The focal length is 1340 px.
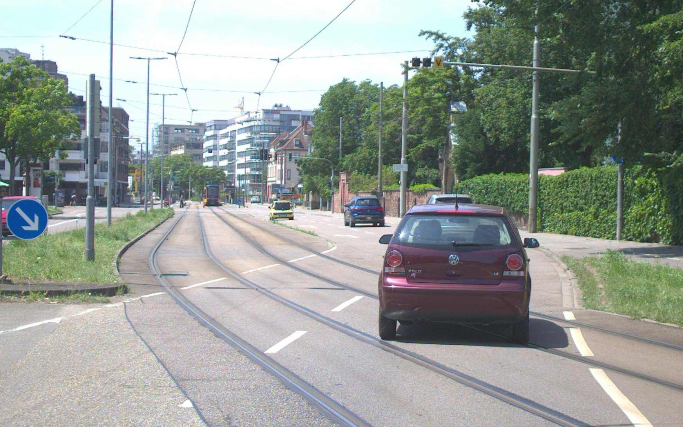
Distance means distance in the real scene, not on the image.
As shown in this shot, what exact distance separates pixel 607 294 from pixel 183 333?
26.9 feet

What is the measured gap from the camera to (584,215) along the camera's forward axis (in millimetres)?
49297

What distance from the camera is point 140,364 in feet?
39.1

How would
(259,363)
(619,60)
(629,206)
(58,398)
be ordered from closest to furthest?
(58,398) < (259,363) < (619,60) < (629,206)

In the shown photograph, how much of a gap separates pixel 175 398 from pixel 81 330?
501 cm

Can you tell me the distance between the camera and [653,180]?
4179 cm

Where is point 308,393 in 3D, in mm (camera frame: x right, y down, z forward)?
(-254, 1373, 10289)

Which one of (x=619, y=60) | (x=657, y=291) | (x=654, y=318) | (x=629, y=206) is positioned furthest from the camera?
(x=629, y=206)

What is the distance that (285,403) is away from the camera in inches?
386

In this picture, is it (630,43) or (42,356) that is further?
(630,43)

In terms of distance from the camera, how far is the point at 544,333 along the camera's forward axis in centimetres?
1548

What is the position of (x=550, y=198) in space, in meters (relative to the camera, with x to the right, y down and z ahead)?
(8.48, -0.60, 54.57)

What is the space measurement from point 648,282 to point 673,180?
19069 millimetres

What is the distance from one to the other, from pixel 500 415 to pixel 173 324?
22.6 ft

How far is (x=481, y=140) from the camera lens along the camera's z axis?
6933cm

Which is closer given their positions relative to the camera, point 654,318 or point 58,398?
point 58,398

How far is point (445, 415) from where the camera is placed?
935 centimetres

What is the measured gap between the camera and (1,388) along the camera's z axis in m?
10.2

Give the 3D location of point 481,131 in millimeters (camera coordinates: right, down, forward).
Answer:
(7232, -4174, 69266)

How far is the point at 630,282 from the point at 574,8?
46.4 feet

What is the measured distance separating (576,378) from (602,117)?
80.0 ft

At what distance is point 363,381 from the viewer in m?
11.1
